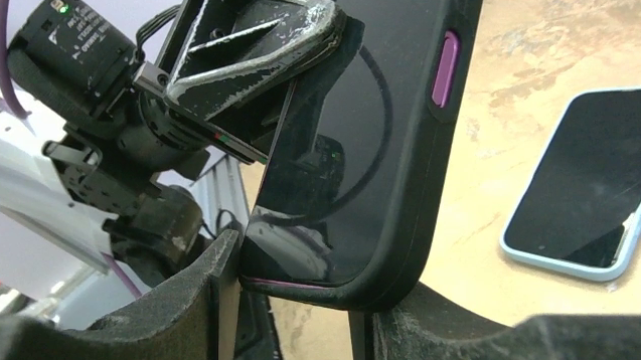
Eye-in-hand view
The gripper's remaining advance to be level with the light-blue case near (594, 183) is 10 cm.
The side offset from the fingertips to the light-blue case works out to 20 cm right.
